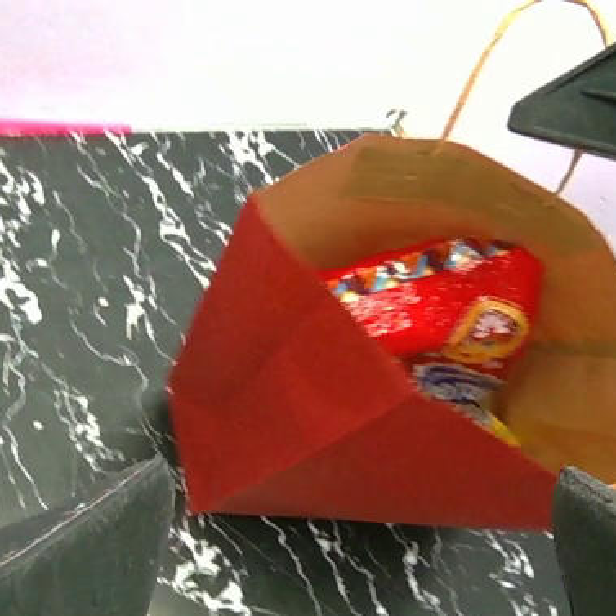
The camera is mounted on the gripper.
Input: Give the horizontal direction the large red packet at (446, 299) has to move in to be centred in the image.
1. left
2. right
Output: 1
Input: Which lateral direction decreases the gripper's distance from the bag at (329, 425)?
1. right
2. left
Output: 2
Input: Assuming the bag at (329, 425) stays put, should the large red packet at (446, 299) be carried down or up in the picture to reach it?
1. down
2. up
Output: 1
